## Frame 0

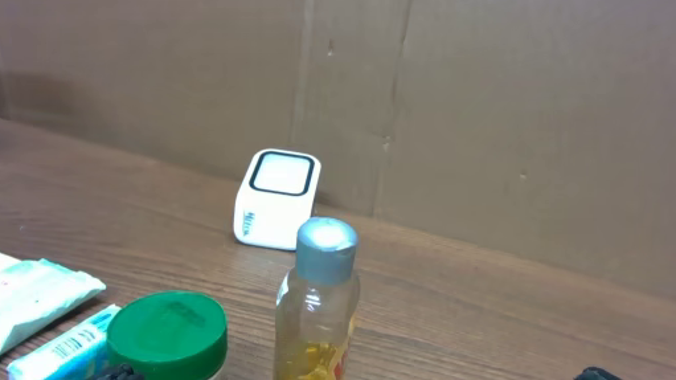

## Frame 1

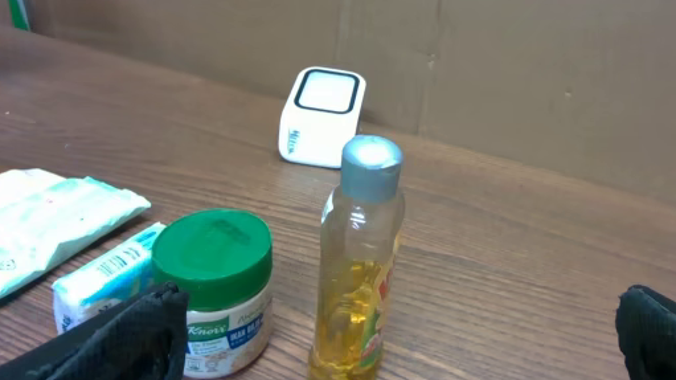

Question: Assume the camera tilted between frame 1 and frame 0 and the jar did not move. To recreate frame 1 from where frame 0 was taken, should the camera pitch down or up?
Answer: down

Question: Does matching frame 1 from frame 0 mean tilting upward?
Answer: no

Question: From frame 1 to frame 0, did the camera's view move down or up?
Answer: up

